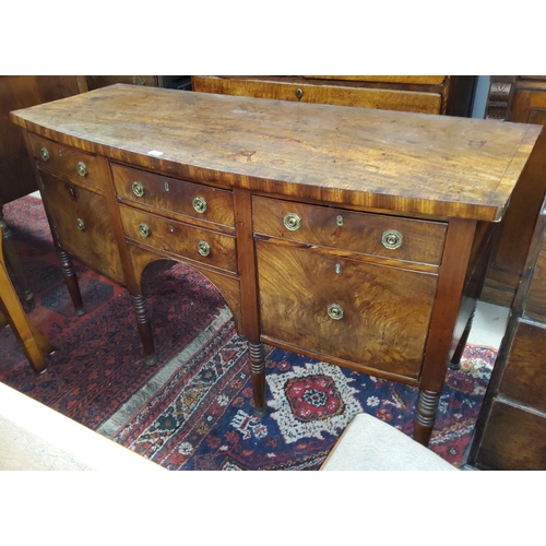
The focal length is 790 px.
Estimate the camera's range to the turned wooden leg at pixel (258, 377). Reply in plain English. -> Looking through the camera, the turned wooden leg at pixel (258, 377) is about 2.41 metres away.
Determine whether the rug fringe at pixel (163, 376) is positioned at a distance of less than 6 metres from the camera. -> Yes.
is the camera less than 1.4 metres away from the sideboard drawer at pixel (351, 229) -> No.
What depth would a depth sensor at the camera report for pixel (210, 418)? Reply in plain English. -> The z-distance from the camera to pixel (210, 418) is 2.51 metres.
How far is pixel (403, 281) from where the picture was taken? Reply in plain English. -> From where the picture was taken, pixel (403, 281) is about 1.92 metres away.
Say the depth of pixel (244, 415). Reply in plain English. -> Pixel (244, 415) has a depth from the camera of 2.51 metres.
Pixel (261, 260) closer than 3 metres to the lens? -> Yes.
